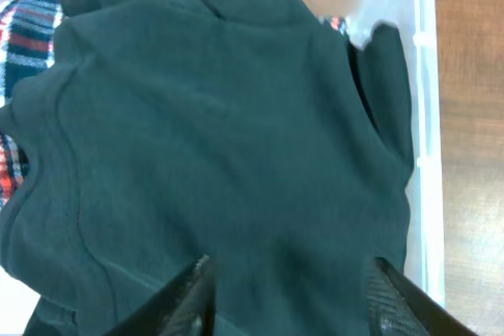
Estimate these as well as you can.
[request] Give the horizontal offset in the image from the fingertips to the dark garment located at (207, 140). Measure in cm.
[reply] left: 5.4
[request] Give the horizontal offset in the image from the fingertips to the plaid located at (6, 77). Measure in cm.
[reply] left: 17.6
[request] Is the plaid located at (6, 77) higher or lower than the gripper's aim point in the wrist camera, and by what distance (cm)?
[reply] up: 2.7
